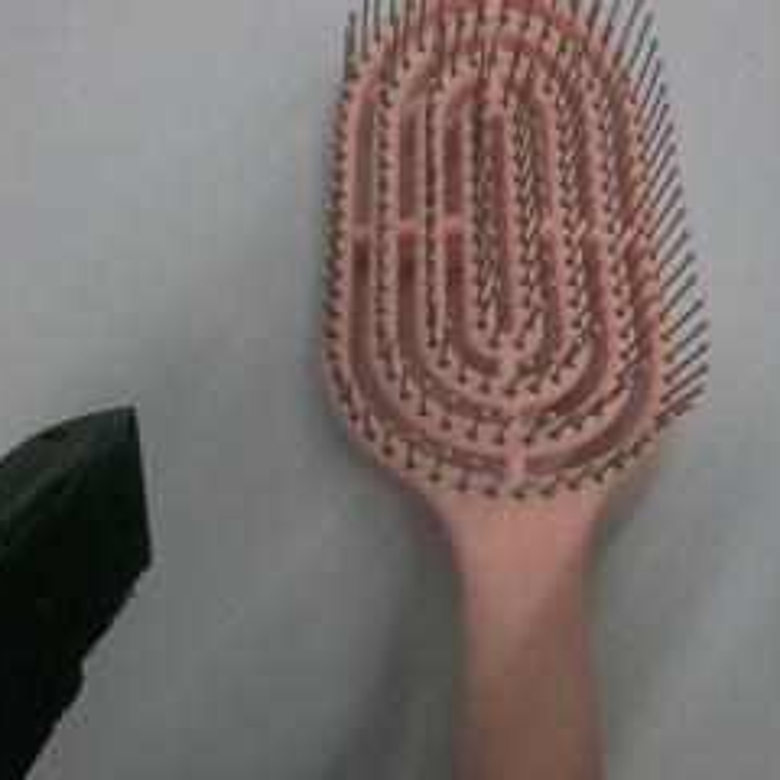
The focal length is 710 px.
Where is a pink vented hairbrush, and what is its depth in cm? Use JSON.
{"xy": [515, 333], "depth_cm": 13.6}
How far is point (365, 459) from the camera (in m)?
0.146
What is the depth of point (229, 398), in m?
0.150
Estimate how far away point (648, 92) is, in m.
0.174
